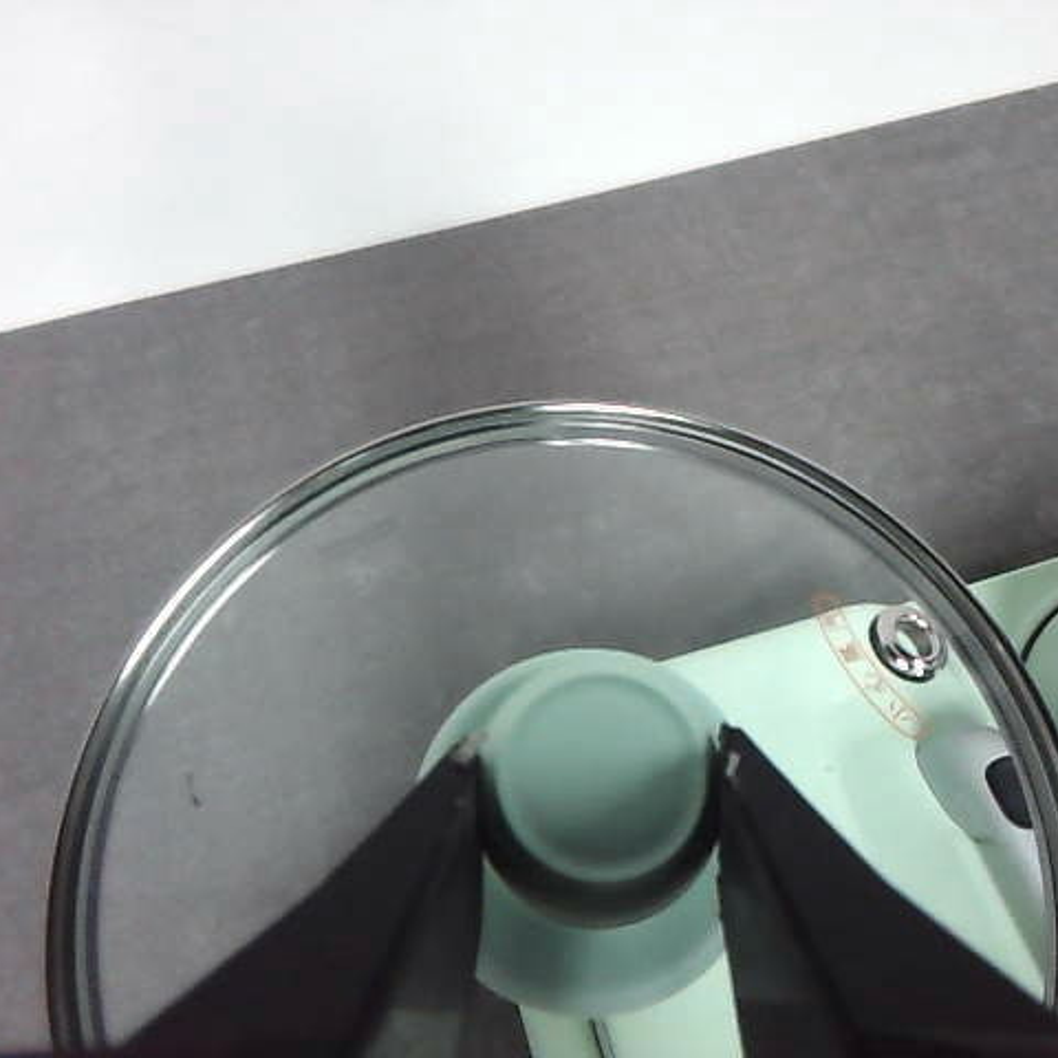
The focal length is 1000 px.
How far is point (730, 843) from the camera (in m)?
0.10
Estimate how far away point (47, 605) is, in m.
0.47
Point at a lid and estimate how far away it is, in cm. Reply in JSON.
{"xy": [252, 803], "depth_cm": 35.4}
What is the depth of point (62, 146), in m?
0.46
